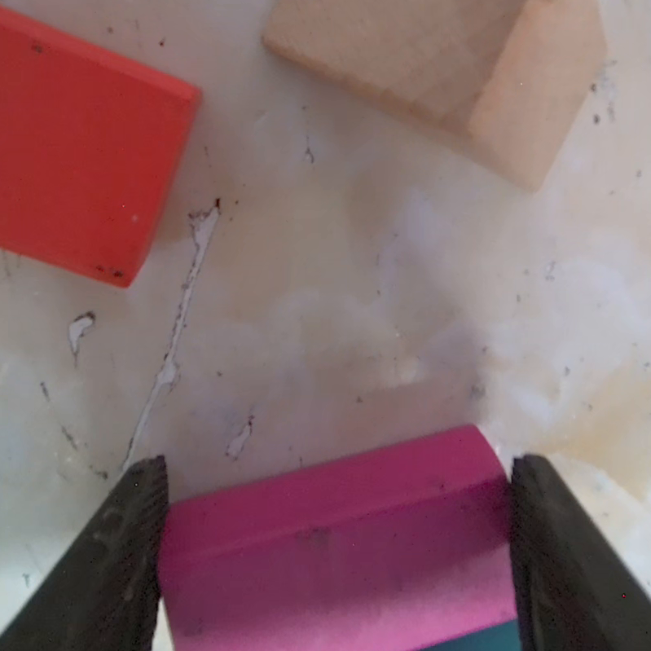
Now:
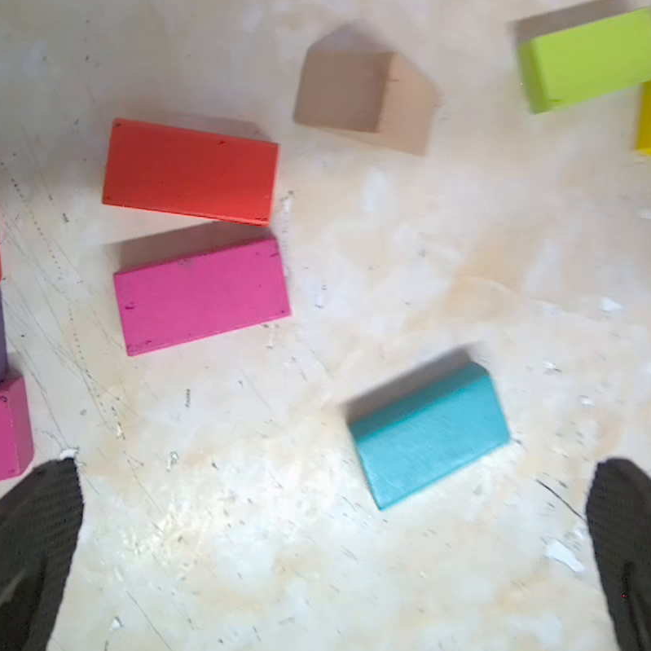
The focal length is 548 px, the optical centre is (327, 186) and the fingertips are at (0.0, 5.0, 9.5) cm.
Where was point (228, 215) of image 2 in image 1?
[37, 240]
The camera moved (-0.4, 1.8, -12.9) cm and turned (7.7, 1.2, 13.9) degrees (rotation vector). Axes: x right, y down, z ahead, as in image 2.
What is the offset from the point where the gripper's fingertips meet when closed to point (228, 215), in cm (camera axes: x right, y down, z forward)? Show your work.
In image 1: (37, 240)
Lens distortion: small
Corrected for the turn = (37, 240) rotated by (-7.7, -1.2, -13.9) degrees = (44, 390)
Parallax in x = 44 − 228 = -184 px
Pixels from centre = 44 − 327 = -283 px
Depth = (focal length × move right − pixels from centre × move ahead) / parallax = (548 × (-0.4) − (-283) × (-12.9)) / (-184) = (-219.2 − 3650.7) / (-184) = -3869.9 / (-184) = 21.0 cm
Right of the camera = (x − centre x) × depth / focal length = (228 − 327) × 21.0 / 548 = -3.8 cm
Down from the camera = (y − centre y) × depth / focal length = (215 − 186) × 21.0 / 548 = 1.1 cm
Offset = (right, down, depth) − fingertips = (-3.8, 1.1, 21.0) − (0.0, 5.0, 9.5) = (-3.8, -3.9, 11.5) cm
Between the fingers? no
